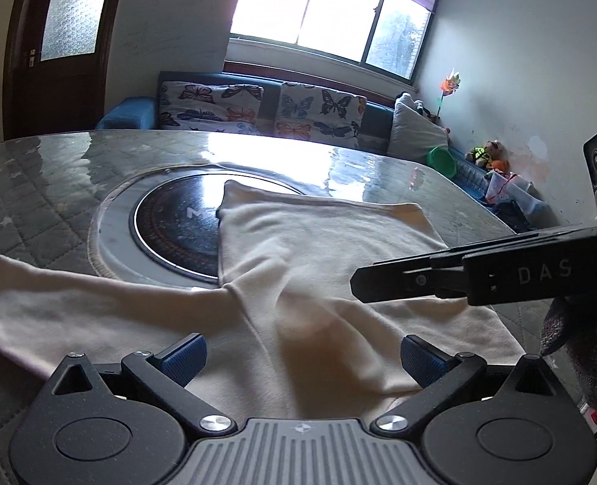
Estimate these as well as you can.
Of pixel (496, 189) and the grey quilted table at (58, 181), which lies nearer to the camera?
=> The grey quilted table at (58, 181)
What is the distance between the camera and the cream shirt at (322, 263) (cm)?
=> Roughly 28.5 cm
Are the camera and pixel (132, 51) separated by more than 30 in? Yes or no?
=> Yes
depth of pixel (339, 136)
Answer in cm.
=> Roughly 191.0 cm
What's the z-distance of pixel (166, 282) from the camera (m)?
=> Roughly 0.227 m
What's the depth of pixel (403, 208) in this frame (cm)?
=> Roughly 41.5 cm
